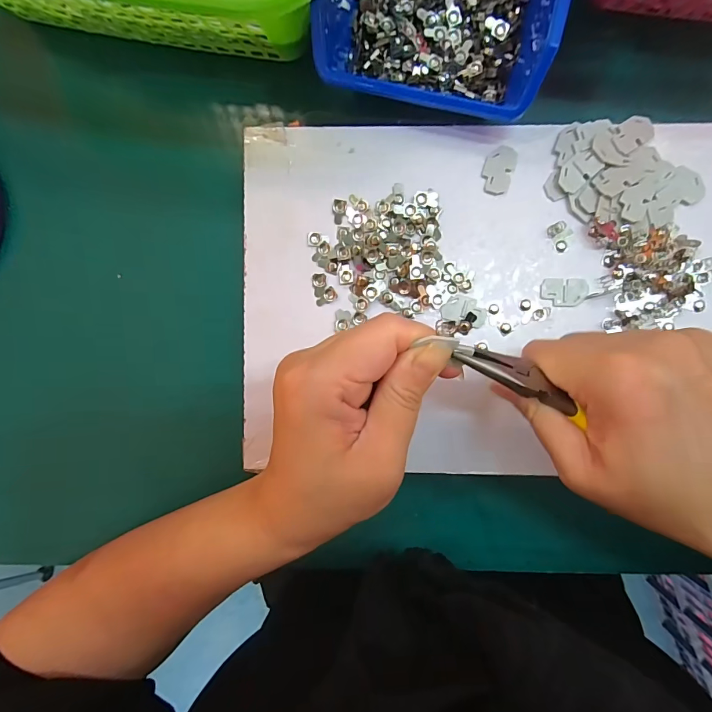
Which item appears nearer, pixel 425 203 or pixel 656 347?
pixel 656 347

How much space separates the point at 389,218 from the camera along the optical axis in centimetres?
23.7

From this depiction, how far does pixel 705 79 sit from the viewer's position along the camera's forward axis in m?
0.261

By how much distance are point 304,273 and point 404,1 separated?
167mm

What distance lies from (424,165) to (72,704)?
0.350 meters

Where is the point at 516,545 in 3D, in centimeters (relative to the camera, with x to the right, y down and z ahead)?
(10.4, 12.3, 24.7)

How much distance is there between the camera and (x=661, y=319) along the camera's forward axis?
0.740ft

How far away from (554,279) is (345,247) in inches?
4.89

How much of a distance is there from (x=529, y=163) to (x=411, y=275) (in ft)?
0.309

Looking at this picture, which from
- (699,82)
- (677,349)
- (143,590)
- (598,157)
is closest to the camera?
(677,349)

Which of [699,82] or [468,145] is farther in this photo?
[699,82]

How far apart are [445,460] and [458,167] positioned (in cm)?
17.4

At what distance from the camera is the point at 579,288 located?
0.230 meters

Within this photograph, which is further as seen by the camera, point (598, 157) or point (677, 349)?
point (598, 157)

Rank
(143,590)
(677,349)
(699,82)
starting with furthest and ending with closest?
(699,82) > (143,590) > (677,349)

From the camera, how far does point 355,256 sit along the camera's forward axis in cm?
23.9

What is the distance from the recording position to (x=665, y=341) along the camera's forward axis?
153 mm

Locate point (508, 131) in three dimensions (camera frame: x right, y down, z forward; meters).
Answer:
(0.089, -0.130, 0.236)

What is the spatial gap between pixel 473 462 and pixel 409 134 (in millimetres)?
199

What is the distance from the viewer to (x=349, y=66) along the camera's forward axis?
0.248 meters

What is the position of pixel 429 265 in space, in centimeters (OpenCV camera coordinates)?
(4.3, -5.2, 23.4)

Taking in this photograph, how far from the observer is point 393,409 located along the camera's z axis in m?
0.161

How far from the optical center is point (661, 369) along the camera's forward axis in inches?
5.71
